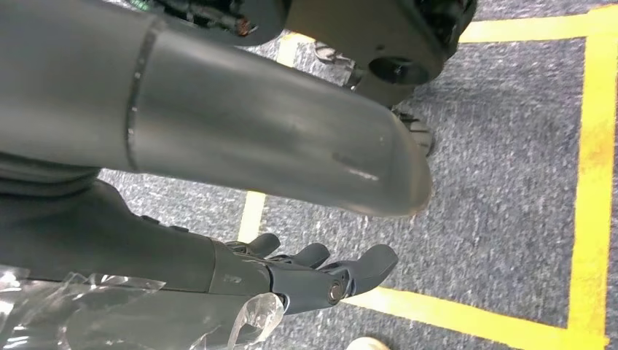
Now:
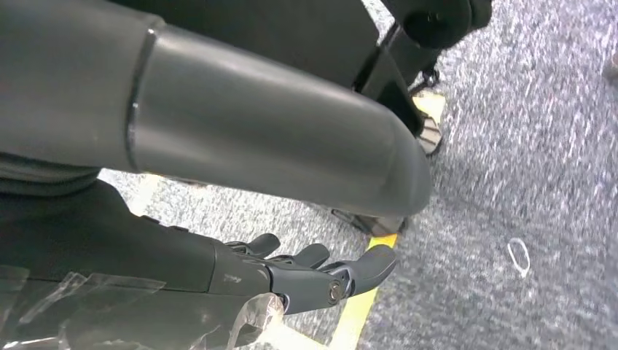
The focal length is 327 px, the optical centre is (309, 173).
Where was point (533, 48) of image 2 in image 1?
out of view
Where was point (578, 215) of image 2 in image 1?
out of view
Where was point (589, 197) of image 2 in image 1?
out of view
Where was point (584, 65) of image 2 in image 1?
out of view
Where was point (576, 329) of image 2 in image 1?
out of view
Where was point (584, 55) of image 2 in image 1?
out of view
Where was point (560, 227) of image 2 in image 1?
out of view
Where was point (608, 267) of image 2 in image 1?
out of view
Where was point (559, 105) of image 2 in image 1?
out of view
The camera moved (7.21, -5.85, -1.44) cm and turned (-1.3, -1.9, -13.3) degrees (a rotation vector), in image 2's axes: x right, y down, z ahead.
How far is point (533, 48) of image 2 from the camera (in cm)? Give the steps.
Same point in image 1: out of view, so can't triangulate
Depth: about 28.0 cm
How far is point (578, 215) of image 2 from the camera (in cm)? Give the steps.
Same point in image 1: out of view, so can't triangulate
Depth: about 25.4 cm
